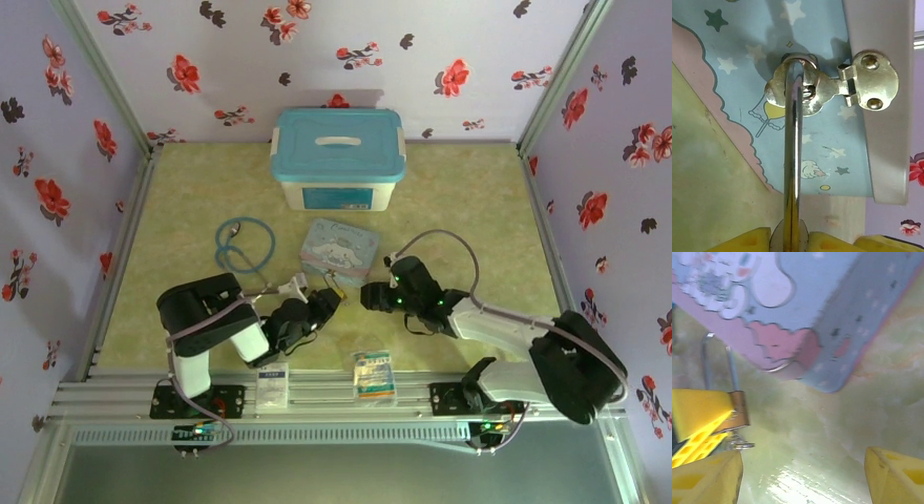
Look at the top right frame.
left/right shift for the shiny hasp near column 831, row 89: 0.5in to the right
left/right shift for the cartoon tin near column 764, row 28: 0.3in to the left
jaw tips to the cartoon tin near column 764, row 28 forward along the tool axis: 0.4in
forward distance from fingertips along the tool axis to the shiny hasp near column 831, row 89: 0.3in
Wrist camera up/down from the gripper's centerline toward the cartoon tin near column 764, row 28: Up
